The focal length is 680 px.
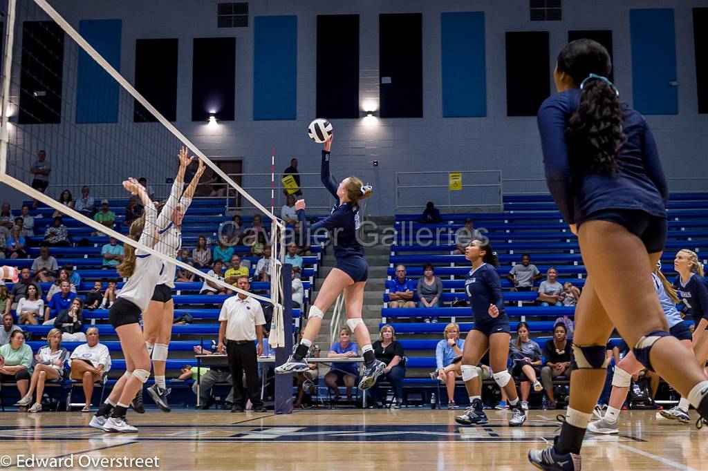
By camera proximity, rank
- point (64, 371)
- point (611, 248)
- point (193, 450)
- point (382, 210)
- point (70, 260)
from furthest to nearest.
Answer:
point (382, 210) → point (70, 260) → point (64, 371) → point (193, 450) → point (611, 248)

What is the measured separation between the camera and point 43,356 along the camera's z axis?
41.0 ft

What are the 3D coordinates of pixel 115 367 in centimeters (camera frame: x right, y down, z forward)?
(-474, 263, 1352)

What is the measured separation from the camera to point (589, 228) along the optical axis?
2936 millimetres

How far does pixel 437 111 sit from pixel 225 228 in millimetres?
7661

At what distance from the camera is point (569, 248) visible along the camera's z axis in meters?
18.1

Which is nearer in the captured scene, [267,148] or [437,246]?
[437,246]

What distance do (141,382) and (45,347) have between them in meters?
7.09

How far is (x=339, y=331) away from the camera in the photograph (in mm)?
15539

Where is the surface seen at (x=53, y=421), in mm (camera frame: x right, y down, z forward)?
(-3988, 2474, 9023)

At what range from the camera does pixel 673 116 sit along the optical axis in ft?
68.4

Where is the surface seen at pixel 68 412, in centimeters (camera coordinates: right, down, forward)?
(-492, 305, 1170)

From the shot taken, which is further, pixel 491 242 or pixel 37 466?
pixel 491 242

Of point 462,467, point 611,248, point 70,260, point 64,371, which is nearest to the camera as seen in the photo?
point 611,248

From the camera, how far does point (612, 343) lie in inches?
501

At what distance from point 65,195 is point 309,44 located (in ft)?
29.2

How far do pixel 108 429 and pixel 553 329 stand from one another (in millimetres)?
9043

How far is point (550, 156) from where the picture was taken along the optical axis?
9.89 feet

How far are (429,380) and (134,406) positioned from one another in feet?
21.7

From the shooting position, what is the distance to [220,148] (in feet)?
70.5

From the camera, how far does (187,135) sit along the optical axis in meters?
21.6

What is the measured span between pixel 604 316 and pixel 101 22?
22156mm

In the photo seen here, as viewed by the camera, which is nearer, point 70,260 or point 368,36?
point 70,260
